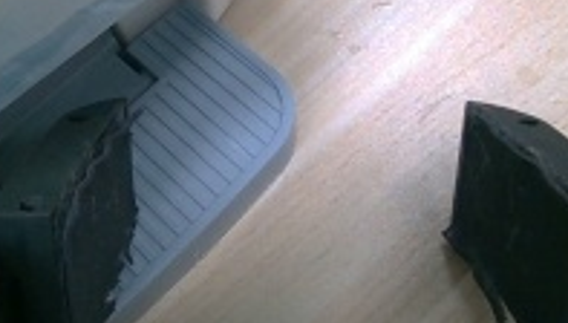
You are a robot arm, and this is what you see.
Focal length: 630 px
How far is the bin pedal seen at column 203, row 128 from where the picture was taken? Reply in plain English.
Depth: 117 mm.
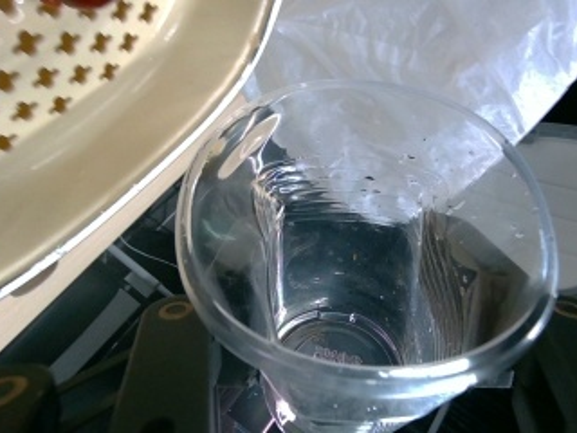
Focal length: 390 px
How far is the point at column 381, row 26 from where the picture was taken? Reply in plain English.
Depth: 198 mm.
